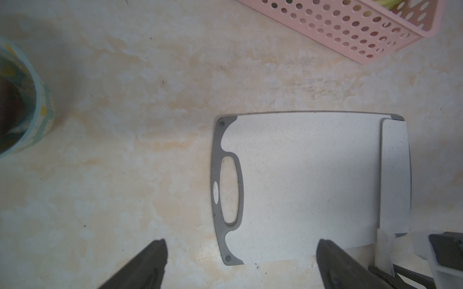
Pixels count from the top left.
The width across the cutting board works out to 20.6 centimeters.
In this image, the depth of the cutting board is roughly 24.6 centimeters.
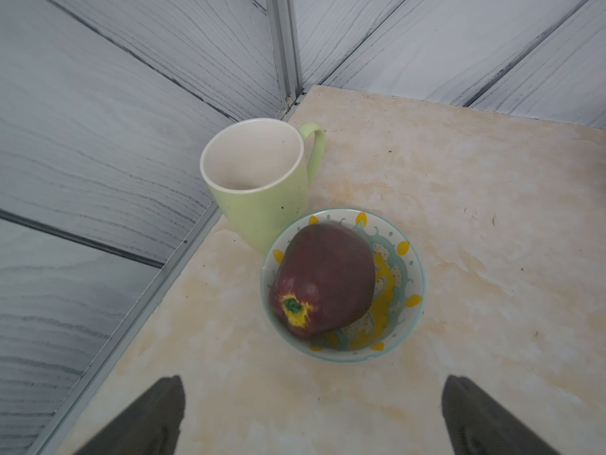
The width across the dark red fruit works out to 6.7 centimeters.
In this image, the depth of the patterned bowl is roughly 19.8 centimeters.
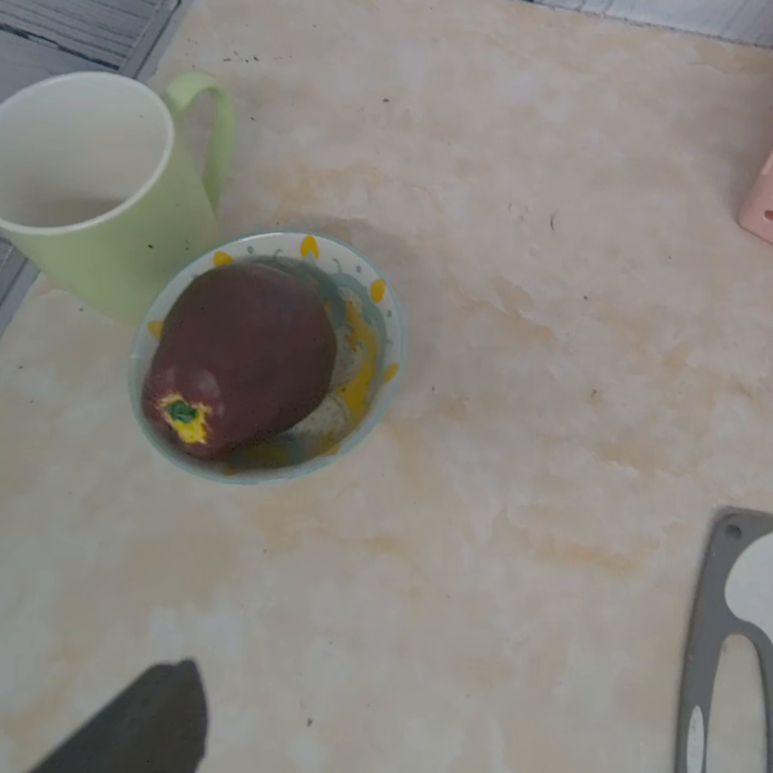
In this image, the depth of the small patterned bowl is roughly 29.8 centimeters.
